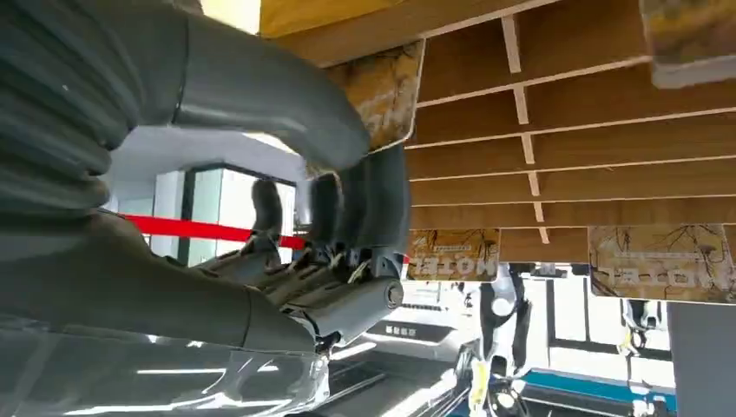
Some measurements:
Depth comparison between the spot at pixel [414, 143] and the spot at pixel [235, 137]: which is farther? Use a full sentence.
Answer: Comparing the spot at pixel [414, 143] with the spot at pixel [235, 137], the object at greater depth is the spot at pixel [235, 137].
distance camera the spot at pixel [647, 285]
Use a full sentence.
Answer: The camera sees the spot at pixel [647, 285] at a depth of 17.3 centimeters.
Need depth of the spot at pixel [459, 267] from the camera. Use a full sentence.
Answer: The camera depth at the spot at pixel [459, 267] is 21.9 centimeters.
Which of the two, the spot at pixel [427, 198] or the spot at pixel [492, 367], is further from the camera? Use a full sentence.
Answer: Ranking the spot at pixel [427, 198] and the spot at pixel [492, 367] by depth, the farther comes out as the spot at pixel [492, 367].
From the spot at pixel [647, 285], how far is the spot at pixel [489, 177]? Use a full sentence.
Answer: The direct distance between the spot at pixel [647, 285] and the spot at pixel [489, 177] works out to 8.7 centimeters.
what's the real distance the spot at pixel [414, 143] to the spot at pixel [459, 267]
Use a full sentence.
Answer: In the real scene, the spot at pixel [414, 143] and the spot at pixel [459, 267] are separated by 8.4 centimeters, point to point.
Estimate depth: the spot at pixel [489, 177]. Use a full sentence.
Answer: As far as I can tell, the spot at pixel [489, 177] is 19.9 centimeters from the camera.
